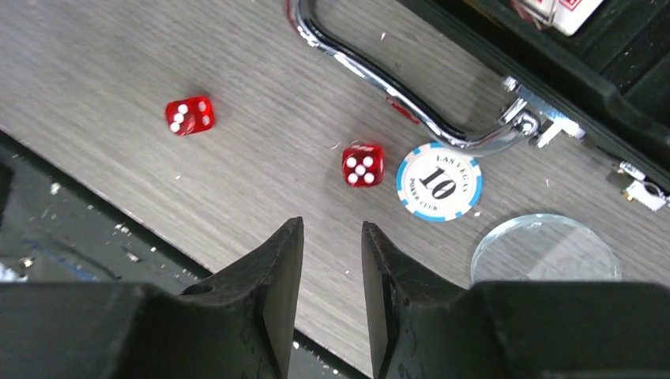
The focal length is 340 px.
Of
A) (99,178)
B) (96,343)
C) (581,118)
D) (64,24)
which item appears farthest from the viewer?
(99,178)

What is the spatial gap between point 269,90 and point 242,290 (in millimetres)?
124

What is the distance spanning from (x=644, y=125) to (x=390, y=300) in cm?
10.4

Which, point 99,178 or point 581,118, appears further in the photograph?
point 99,178

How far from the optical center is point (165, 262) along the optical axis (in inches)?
9.03

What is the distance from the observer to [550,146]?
0.491 feet

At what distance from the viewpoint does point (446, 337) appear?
0.045 metres

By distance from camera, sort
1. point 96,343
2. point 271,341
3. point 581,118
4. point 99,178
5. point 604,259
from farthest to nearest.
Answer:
1. point 99,178
2. point 604,259
3. point 581,118
4. point 271,341
5. point 96,343

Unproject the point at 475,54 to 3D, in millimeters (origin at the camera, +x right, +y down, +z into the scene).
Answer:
(49, -49, 121)

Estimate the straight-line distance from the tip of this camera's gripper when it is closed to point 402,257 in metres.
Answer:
0.054

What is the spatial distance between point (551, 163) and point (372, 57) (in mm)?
94

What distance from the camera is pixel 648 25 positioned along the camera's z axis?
0.113 meters

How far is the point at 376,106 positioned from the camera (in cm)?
16.3

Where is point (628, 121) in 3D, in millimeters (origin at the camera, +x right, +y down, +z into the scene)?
(93, -22, 108)

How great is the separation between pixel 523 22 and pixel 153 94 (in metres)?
0.183

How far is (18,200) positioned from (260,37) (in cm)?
22.3

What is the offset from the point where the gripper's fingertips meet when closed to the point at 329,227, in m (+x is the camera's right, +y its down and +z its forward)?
(-0.001, 0.003, 0.041)

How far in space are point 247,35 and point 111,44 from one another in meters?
0.084

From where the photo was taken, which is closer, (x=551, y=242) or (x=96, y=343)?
(x=96, y=343)

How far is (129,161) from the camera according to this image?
0.211 metres

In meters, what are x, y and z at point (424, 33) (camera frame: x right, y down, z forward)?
(0.038, -0.068, 0.147)

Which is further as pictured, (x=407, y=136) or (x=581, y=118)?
(x=407, y=136)

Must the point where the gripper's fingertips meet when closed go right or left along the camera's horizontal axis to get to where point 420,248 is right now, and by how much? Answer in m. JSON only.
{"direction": "right", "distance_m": 0.047}

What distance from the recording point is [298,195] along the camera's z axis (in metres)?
0.189

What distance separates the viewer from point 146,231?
22.7 cm

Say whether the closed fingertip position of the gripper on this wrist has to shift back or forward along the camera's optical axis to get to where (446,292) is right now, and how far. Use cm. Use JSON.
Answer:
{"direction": "back", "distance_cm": 7.7}

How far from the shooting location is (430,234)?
6.96 inches
